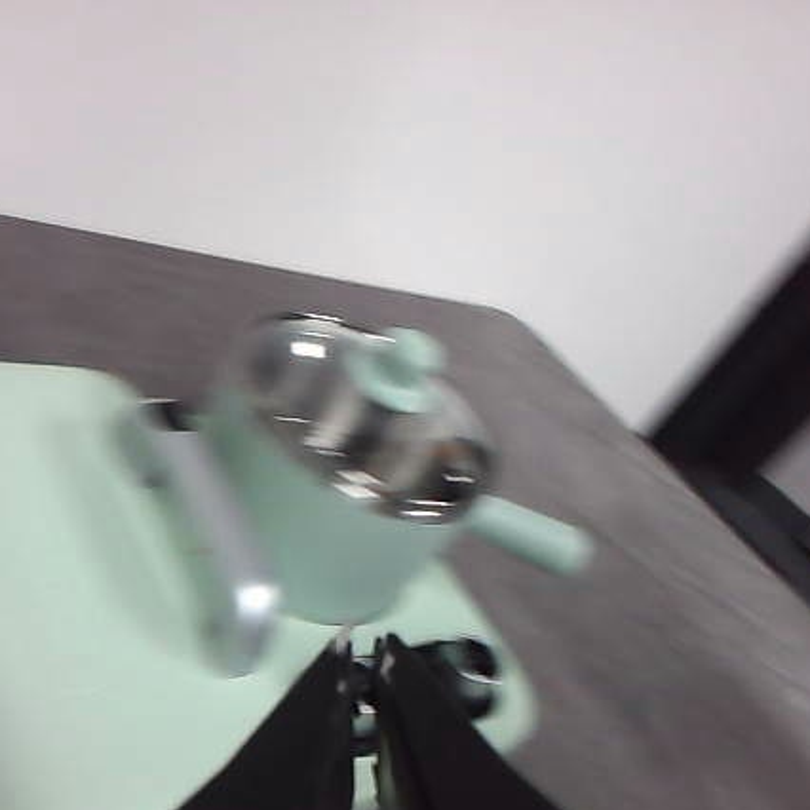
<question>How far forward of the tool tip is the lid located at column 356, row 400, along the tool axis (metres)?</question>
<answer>0.32</answer>
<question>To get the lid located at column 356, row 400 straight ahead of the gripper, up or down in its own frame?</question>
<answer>down</answer>
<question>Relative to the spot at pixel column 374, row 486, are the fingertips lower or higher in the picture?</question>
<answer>Lower.</answer>
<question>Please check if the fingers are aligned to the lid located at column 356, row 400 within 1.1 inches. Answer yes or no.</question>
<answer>No.</answer>
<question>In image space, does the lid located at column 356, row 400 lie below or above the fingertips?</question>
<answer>Above.</answer>
